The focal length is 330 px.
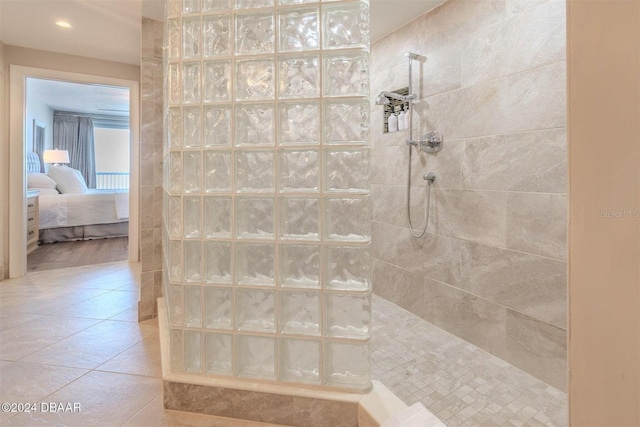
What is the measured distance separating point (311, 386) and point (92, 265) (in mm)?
3523

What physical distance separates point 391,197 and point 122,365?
198 cm

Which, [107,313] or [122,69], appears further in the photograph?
[122,69]

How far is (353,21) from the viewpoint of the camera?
119 cm

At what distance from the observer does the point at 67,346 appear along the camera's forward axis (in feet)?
6.21

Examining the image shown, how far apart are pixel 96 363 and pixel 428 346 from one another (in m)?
1.77

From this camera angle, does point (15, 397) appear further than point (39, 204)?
No

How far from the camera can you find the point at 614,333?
479 millimetres

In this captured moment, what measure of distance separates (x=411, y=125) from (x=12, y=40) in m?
3.60

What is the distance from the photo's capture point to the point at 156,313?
7.71 ft

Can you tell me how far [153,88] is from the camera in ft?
7.51

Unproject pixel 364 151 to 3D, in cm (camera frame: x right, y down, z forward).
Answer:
(16, -23, 121)

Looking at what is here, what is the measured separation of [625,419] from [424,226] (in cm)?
180

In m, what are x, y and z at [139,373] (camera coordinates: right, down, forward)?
(-0.89, 0.79, 1.65)

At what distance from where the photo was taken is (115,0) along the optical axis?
2.26m

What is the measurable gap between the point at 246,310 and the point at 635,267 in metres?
1.15

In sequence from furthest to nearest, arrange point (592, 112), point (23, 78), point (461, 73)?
1. point (23, 78)
2. point (461, 73)
3. point (592, 112)

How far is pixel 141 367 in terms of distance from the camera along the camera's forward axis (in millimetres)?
1703

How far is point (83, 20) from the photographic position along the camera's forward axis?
101 inches

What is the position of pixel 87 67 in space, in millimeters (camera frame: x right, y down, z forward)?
(-2388, -1500, 3422)

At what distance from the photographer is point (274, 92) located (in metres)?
1.24

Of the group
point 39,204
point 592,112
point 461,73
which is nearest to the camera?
point 592,112

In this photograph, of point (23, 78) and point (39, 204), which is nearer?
point (23, 78)
